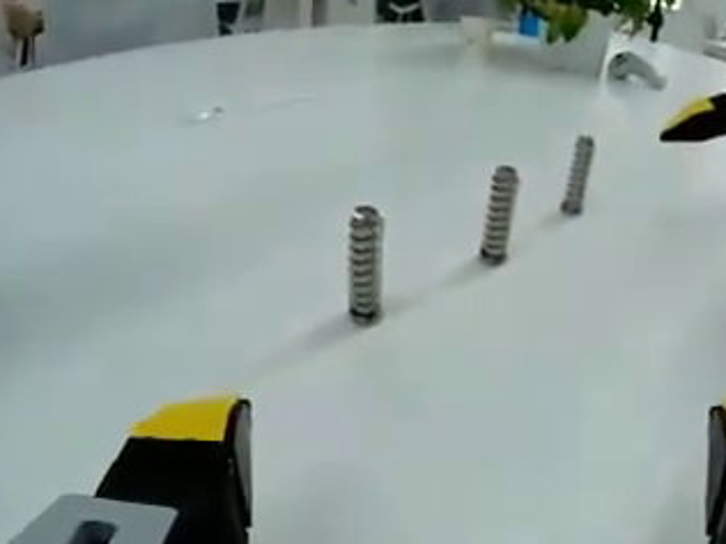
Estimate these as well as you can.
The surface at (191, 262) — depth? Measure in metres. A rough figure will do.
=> The surface at (191, 262) sits about 0.28 m away.
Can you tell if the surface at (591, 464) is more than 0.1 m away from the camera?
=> Yep.
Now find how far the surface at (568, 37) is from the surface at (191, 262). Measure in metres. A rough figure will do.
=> Around 0.76 m.
